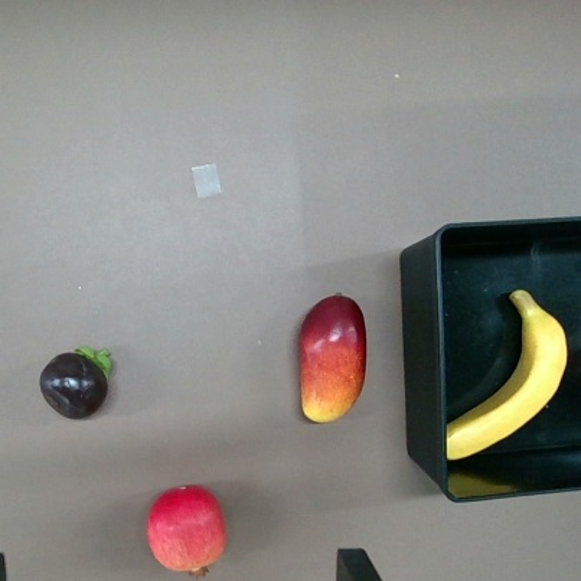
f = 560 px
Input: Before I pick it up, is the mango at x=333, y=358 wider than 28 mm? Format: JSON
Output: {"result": true}
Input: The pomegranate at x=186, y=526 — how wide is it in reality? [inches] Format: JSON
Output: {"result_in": 3.0}
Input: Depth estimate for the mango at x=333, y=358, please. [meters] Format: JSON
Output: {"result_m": 0.514}
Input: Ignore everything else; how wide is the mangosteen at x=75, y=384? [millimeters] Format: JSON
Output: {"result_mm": 59}
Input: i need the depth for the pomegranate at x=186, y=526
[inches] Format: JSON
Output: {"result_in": 19.8}
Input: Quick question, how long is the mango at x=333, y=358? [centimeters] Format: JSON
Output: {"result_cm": 11.8}
